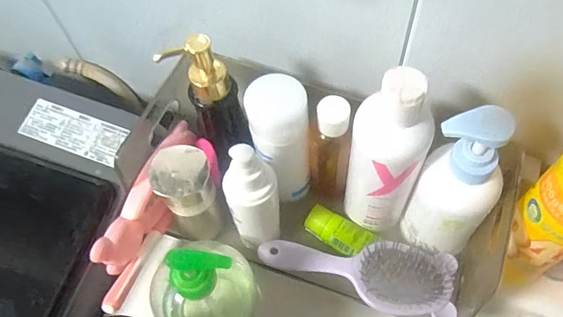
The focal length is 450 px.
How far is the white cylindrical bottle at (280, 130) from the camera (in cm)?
40.7
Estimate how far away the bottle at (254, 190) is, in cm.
37.8
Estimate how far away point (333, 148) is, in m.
0.400
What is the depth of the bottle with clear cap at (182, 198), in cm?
40.4
